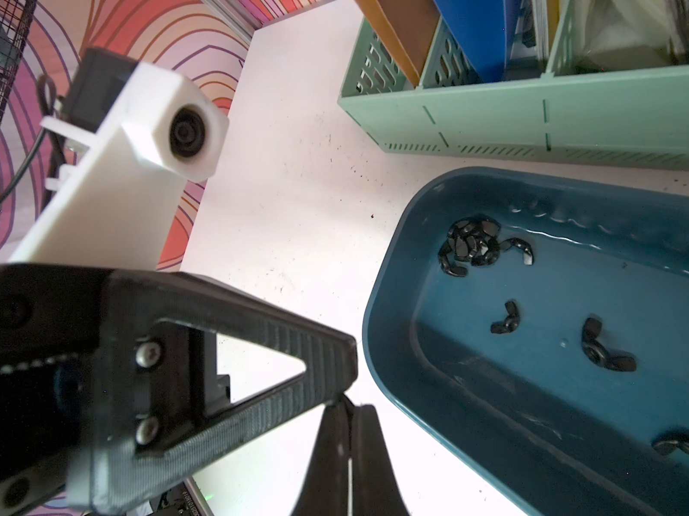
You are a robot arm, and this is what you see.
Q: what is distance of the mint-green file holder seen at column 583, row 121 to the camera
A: Close to 17 centimeters.
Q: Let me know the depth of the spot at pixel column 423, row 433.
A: Looks like 25 centimeters.
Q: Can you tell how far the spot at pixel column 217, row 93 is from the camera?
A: Roughly 59 centimeters.
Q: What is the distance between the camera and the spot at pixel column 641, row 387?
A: Depth: 17 centimeters.
